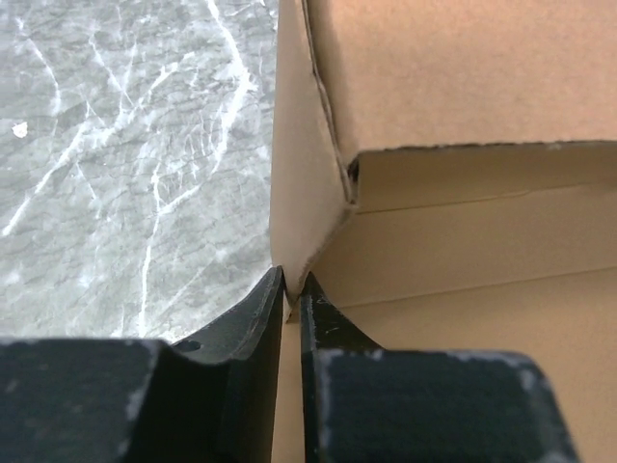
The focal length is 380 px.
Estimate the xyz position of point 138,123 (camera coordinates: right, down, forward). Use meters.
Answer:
(-0.110, -0.072, 0.245)

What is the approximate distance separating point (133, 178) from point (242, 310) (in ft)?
0.549

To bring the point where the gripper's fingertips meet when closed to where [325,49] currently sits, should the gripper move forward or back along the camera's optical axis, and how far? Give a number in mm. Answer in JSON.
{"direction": "back", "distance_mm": 68}

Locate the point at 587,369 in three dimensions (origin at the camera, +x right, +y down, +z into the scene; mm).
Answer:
(177, 86, 235)

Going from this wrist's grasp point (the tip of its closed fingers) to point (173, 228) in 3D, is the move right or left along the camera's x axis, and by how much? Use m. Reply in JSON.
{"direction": "left", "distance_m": 0.074}

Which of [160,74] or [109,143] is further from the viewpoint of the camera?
[160,74]

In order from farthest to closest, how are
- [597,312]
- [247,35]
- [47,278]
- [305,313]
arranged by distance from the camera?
[247,35]
[597,312]
[47,278]
[305,313]

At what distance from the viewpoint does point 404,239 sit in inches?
9.62

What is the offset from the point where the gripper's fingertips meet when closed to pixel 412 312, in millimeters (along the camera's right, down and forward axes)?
(70, 30, 81)

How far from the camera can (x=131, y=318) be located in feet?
0.672

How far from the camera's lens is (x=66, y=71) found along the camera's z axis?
9.80 inches

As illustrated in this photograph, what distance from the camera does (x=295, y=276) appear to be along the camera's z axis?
13.0 cm

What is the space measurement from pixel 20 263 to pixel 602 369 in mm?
352

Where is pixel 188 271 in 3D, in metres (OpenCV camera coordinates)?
(-0.069, 0.022, 0.218)

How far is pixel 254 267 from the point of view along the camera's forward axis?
0.225 metres

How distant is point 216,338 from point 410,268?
0.179 metres

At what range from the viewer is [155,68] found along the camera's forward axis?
26.1cm

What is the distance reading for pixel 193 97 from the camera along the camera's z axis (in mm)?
258

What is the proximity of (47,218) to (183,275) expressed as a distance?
0.085 meters

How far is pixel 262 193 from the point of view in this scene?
0.242m

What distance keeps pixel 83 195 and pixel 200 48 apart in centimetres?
13.4

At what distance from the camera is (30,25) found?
0.257 meters

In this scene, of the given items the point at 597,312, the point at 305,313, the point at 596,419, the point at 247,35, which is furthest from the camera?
the point at 247,35

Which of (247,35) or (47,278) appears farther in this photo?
(247,35)

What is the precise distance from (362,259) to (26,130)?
8.78 inches

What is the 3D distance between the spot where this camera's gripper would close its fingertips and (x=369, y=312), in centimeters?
9.4

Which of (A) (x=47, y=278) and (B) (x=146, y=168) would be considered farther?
(B) (x=146, y=168)
